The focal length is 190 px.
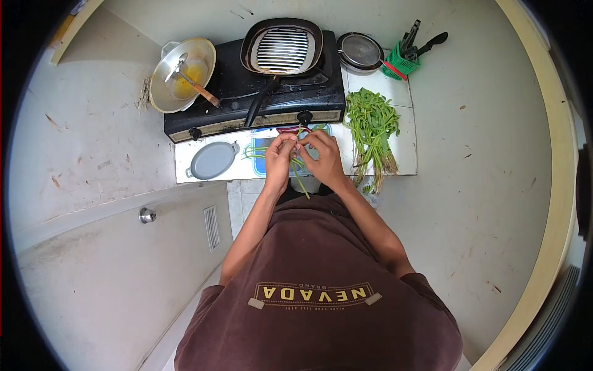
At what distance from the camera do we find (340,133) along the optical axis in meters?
0.708

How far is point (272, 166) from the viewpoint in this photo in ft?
1.370

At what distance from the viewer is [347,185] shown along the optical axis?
43.5cm

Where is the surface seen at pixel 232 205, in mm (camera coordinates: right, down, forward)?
(-602, 113, 1605)

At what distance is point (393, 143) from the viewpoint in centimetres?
71.5

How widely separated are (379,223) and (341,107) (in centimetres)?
40.5

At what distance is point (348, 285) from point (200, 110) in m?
0.693

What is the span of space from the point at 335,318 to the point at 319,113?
61.3 cm

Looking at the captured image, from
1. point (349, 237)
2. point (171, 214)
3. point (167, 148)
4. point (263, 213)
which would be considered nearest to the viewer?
point (349, 237)

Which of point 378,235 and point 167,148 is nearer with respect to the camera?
point 378,235

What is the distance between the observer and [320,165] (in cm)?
41.4

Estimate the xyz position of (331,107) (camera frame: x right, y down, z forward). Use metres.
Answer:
(0.102, -0.286, 0.588)

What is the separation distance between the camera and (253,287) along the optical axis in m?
0.253

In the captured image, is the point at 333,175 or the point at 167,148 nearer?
the point at 333,175

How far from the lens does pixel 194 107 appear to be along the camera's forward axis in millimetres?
564

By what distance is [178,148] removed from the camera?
731 mm

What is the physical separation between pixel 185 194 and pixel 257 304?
3.015 ft

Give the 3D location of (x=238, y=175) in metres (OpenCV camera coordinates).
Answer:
(-0.549, -0.153, 1.610)

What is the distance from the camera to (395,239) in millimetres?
408

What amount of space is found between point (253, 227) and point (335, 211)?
20.9 cm

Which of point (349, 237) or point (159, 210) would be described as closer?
point (349, 237)

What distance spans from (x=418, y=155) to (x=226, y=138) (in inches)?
32.53

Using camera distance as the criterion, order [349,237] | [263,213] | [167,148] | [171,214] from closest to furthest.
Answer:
1. [349,237]
2. [263,213]
3. [167,148]
4. [171,214]
